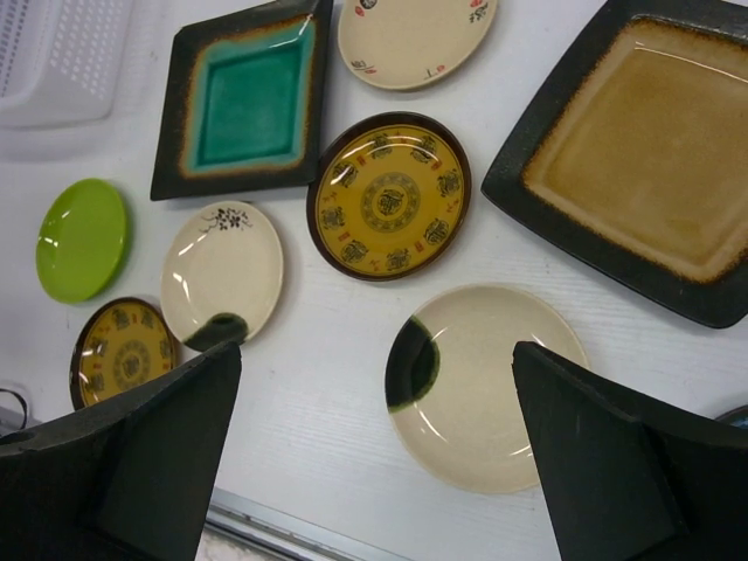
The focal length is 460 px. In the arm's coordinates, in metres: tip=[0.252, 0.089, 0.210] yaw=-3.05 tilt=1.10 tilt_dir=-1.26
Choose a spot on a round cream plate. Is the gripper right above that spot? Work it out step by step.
Round cream plate: at (452, 403)
Where the gripper would land: (489, 372)
Error right in the picture ~ -0.029 m
Error up in the picture ~ -0.023 m
Picture right, in the arm's axes = (cos(yaw), sin(yaw)) = (cos(-3.05), sin(-3.05)) = (-0.996, -0.091)
Picture up, in the arm's axes = (-sin(yaw), cos(yaw)) = (0.091, -0.996)
Move = error right * picture right + error up * picture up = -0.029 * (-0.996, -0.091) + (-0.023) * (0.091, -0.996) = (0.027, 0.026) m
New position = tip + move = (0.252, 0.089) + (0.027, 0.026) = (0.279, 0.115) m
Length of the move = sqrt(0.027**2 + 0.026**2) = 0.037 m
Lined up (within 0.02 m)? 0.037 >= 0.02, so no
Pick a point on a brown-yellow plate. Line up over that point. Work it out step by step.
Brown-yellow plate: at (388, 201)
Where the gripper would land: (489, 372)
Error right in the picture ~ -0.079 m
Error up in the picture ~ 0.149 m
Picture right, in the arm's axes = (cos(yaw), sin(yaw)) = (cos(-3.05), sin(-3.05)) = (-0.996, -0.091)
Picture up, in the arm's axes = (-sin(yaw), cos(yaw)) = (0.091, -0.996)
Move = error right * picture right + error up * picture up = -0.079 * (-0.996, -0.091) + 0.149 * (0.091, -0.996) = (0.092, -0.141) m
New position = tip + move = (0.252, 0.089) + (0.092, -0.141) = (0.344, -0.052) m
Length of the move = sqrt(0.092**2 + (-0.141)**2) = 0.168 m
Lined up before moving (within 0.02 m)? 0.168 >= 0.02, so no
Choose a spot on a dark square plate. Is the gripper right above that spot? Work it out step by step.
Dark square plate: at (246, 88)
Where the gripper would land: (489, 372)
Error right in the picture ~ -0.234 m
Error up in the picture ~ 0.299 m
Picture right, in the arm's axes = (cos(yaw), sin(yaw)) = (cos(-3.05), sin(-3.05)) = (-0.996, -0.091)
Picture up, in the arm's axes = (-sin(yaw), cos(yaw)) = (0.091, -0.996)
Move = error right * picture right + error up * picture up = -0.234 * (-0.996, -0.091) + 0.299 * (0.091, -0.996) = (0.260, -0.277) m
New position = tip + move = (0.252, 0.089) + (0.260, -0.277) = (0.512, -0.188) m
Length of the move = sqrt(0.260**2 + (-0.277)**2) = 0.380 m
Lined up (within 0.02 m)? 0.380 >= 0.02, so no
